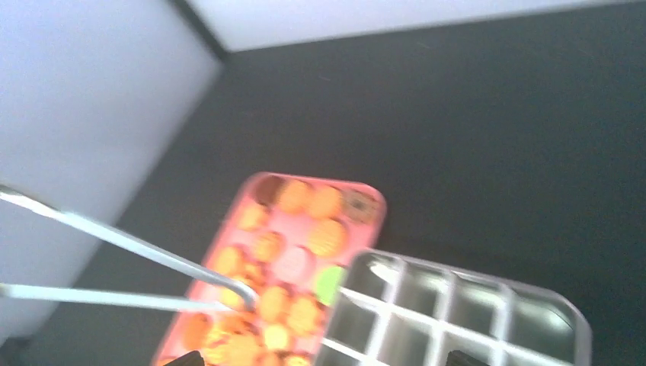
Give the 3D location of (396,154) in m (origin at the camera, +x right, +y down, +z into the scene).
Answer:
(0.100, -0.038, 0.427)

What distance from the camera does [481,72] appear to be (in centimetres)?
43.8

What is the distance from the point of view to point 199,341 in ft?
1.309

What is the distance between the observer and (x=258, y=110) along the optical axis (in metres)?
0.621

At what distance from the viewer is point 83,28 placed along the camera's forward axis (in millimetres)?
592

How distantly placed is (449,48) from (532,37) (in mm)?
105

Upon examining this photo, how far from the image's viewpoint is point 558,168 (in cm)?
33.0

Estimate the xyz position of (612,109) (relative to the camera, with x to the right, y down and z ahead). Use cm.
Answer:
(30.3, -7.7, 33.8)

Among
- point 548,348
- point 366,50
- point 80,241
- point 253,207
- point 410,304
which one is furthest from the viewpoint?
point 80,241

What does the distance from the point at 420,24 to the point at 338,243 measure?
0.406 meters

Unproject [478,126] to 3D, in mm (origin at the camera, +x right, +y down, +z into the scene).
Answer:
(191, -69, 396)

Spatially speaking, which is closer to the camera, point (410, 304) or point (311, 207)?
point (410, 304)

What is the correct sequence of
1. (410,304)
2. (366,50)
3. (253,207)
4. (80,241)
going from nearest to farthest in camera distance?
(410,304) → (253,207) → (366,50) → (80,241)

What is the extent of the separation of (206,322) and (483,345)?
0.315 m

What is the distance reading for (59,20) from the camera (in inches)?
22.15

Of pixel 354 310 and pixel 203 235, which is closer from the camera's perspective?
pixel 354 310

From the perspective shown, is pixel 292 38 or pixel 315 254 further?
pixel 292 38

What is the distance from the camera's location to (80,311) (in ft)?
1.767

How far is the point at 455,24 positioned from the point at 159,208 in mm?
587

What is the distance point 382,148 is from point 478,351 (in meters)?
0.265

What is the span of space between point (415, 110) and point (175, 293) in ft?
1.388

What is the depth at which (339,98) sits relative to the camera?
1.758 ft

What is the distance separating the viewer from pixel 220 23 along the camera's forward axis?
0.763 meters
